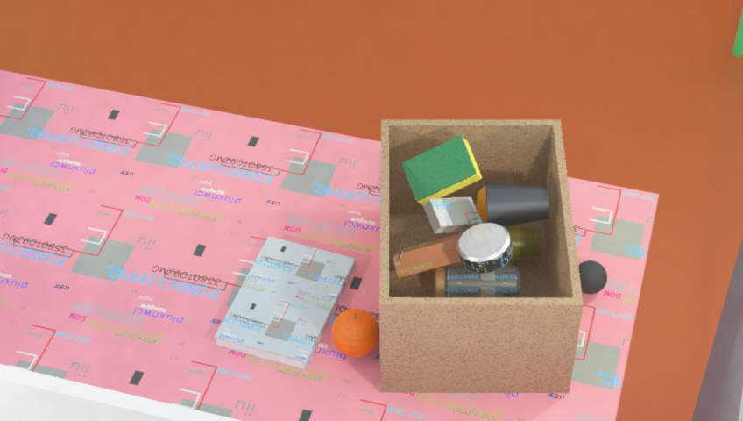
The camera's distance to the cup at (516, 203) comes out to 2.18 m.
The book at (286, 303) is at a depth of 2.27 m.
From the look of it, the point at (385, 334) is 2.06 m from the camera.
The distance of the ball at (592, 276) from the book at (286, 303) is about 0.51 m.
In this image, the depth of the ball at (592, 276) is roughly 2.26 m.
